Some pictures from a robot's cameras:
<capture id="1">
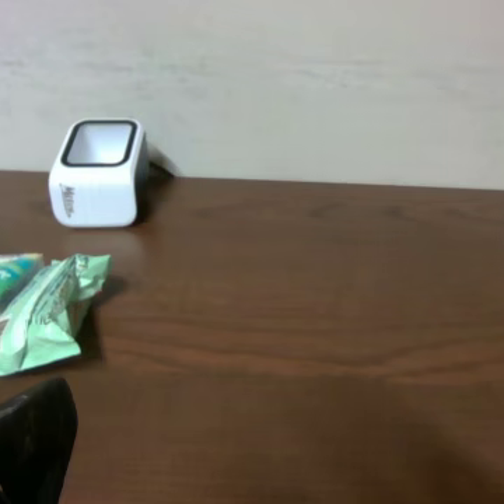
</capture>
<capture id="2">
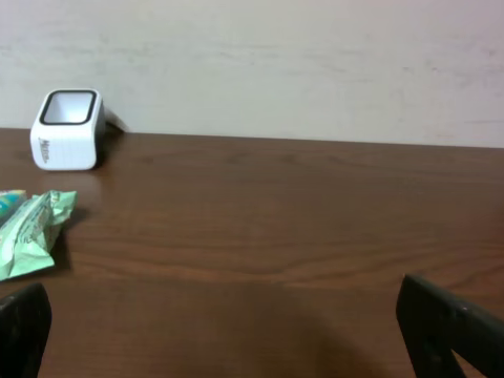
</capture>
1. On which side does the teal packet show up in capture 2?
Left
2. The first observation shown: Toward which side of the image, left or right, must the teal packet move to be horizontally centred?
Right
